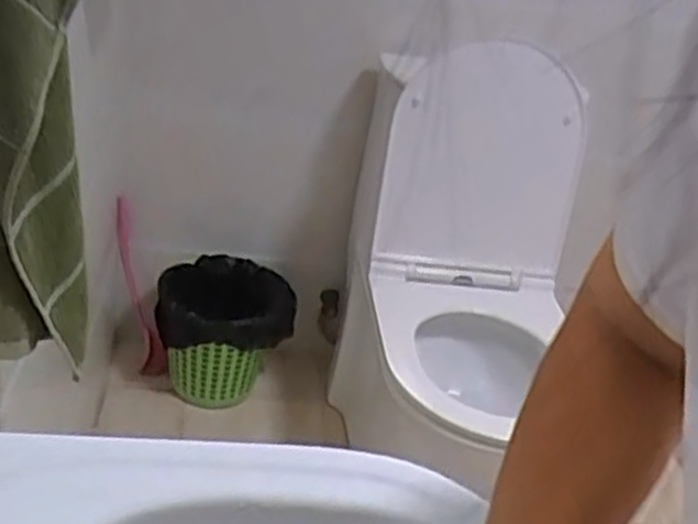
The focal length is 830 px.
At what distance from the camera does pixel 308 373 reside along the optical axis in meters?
2.025

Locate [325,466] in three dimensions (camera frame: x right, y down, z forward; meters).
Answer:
(-0.015, 0.131, 0.535)

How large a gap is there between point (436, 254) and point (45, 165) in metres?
0.943

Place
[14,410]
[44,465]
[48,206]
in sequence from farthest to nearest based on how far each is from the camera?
[14,410]
[48,206]
[44,465]

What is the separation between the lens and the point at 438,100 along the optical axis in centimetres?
142.6

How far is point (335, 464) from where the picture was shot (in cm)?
53.6

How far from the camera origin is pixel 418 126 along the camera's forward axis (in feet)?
4.735

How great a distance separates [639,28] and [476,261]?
49.6cm

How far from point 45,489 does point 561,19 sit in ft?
4.081

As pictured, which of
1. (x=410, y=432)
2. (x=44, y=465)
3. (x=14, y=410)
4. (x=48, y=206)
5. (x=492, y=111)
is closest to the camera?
(x=44, y=465)

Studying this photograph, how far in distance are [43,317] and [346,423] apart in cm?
124.3

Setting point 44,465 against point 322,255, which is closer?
point 44,465

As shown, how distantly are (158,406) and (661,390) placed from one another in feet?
5.100

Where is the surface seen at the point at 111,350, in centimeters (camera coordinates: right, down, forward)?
(-53.3, 19.9, 185.1)

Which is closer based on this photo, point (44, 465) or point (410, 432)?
point (44, 465)

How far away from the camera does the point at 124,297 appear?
1.826 m

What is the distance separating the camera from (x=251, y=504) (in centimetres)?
50.3

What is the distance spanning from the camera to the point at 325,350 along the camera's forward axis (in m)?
2.045

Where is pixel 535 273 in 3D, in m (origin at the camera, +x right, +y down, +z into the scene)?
(0.351, 0.022, 1.590)

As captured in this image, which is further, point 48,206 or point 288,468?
point 48,206

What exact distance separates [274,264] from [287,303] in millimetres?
209

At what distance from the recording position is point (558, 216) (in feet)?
5.194

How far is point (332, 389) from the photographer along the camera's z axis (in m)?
1.862
